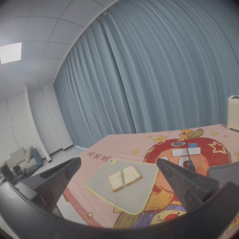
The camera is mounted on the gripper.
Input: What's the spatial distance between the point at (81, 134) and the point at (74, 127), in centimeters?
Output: About 38.5 centimeters.
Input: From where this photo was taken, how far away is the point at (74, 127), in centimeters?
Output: About 237.8 centimeters.
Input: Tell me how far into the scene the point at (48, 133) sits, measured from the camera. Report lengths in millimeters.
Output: About 2514 millimeters.
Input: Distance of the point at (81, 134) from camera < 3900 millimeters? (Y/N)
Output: Y.
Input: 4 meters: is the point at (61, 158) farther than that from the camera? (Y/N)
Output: N.
